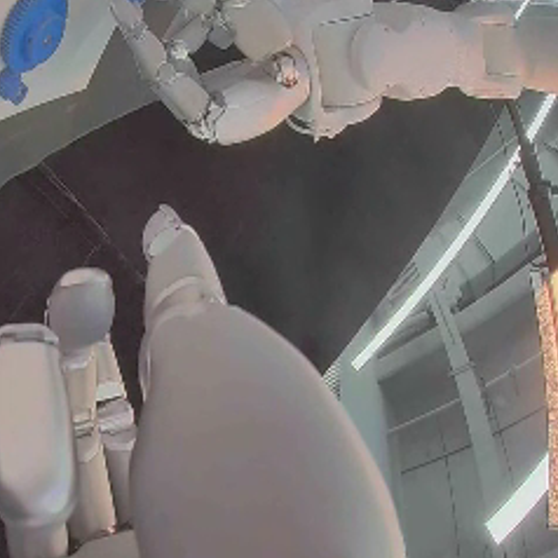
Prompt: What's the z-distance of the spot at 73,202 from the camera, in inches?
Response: 31.0 inches from the camera.

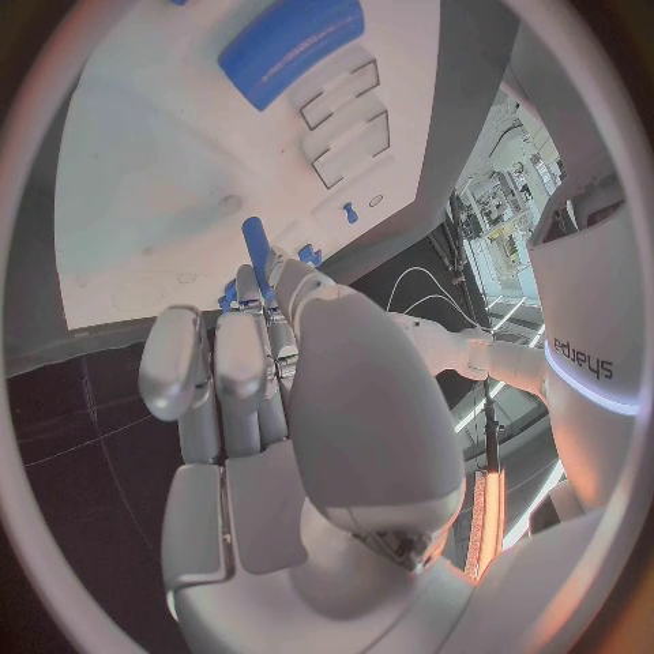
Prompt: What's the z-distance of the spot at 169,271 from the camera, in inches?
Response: 6.1 inches from the camera.

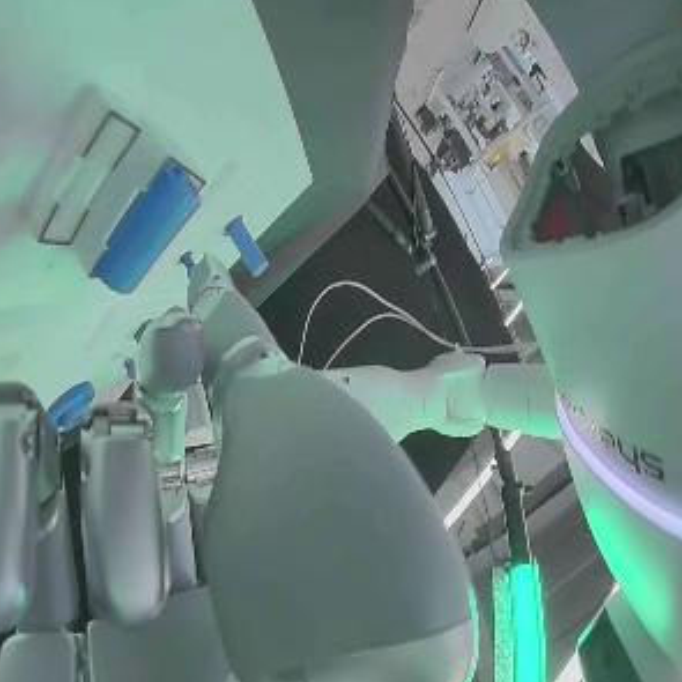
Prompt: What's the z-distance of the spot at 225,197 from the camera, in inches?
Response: 8.7 inches from the camera.

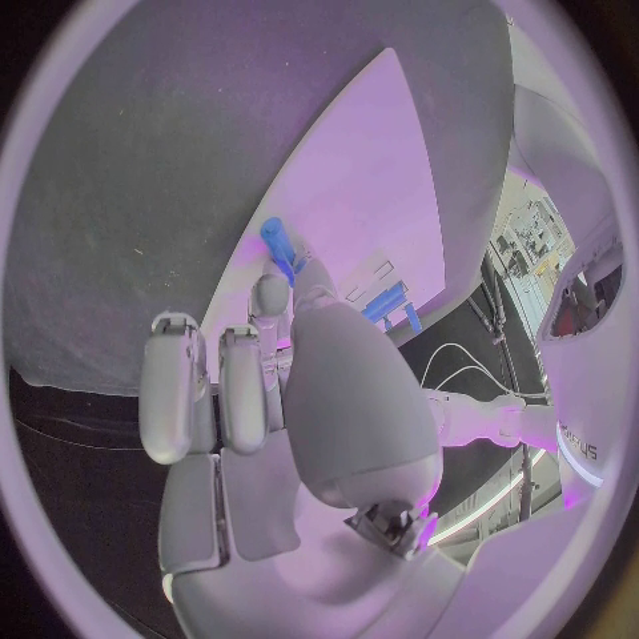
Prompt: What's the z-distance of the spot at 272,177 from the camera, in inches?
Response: 3.4 inches from the camera.

